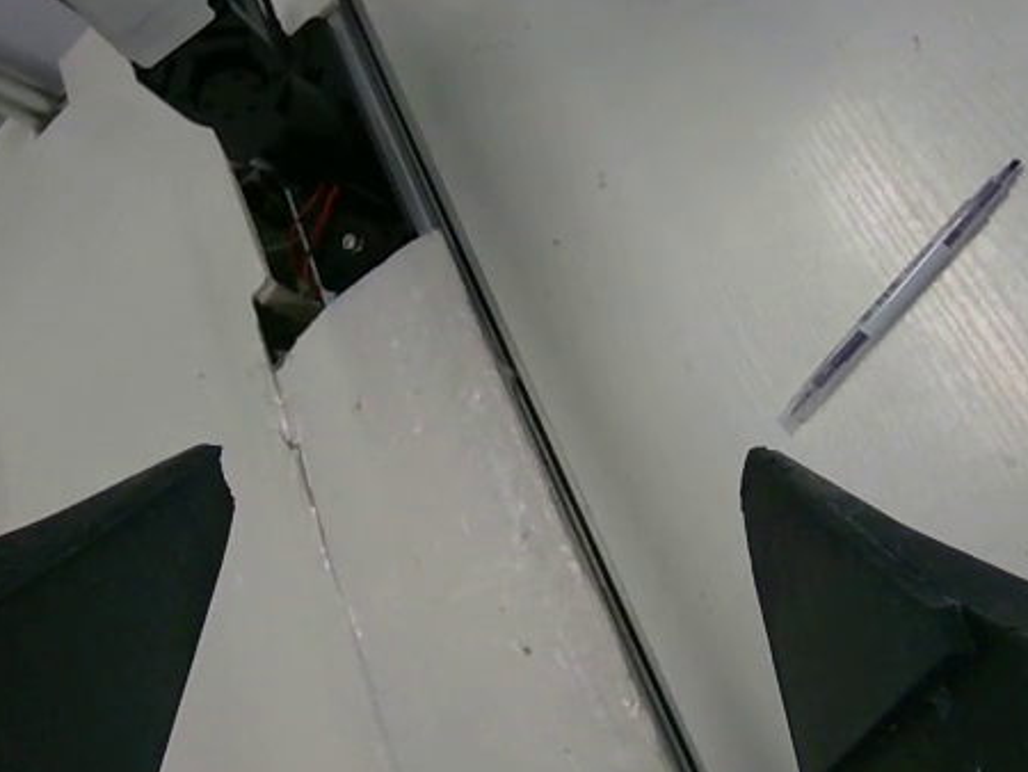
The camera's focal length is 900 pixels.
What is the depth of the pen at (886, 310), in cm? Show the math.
True size ≈ 14.4 cm
Opposite edges: (784, 424), (1019, 163)
Apparent size = √((1019 - 784)² + (424 - 163)²) = 351 px
Distance = focal length · true size / apparent size = 900 · 14.4 / 351 = 36.9 cm
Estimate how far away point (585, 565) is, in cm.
42.9
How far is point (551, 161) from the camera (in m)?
0.49
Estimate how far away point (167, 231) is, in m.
0.66
